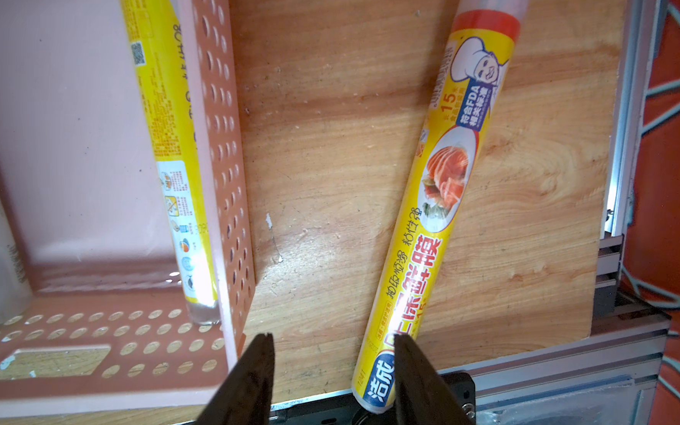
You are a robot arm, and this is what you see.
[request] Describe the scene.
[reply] A yellow roll with Chinese text and a food picture lies on a wood-grain surface, with its lower end between dark gripper fingers. To the left is a pink perforated basket holding another yellow packaged item. Metal framing and a red area with pale cables are visible on the right.
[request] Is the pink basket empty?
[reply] No, it has a yellow roll in it.
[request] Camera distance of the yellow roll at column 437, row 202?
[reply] Approximately 17.8 centimeters.
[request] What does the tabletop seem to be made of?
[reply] Wood or wood-look board
